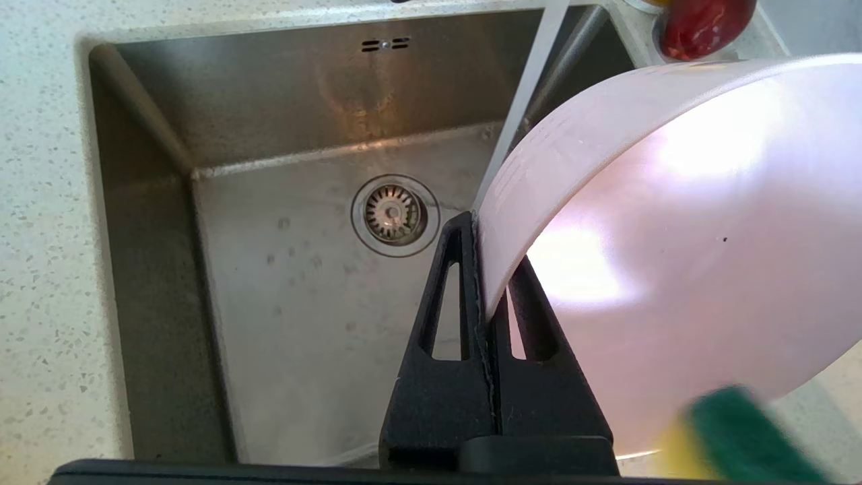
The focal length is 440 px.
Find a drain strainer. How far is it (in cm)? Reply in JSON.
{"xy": [396, 211], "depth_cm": 58.5}
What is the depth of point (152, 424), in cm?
31.0
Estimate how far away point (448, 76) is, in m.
0.522
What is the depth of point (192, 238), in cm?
51.4
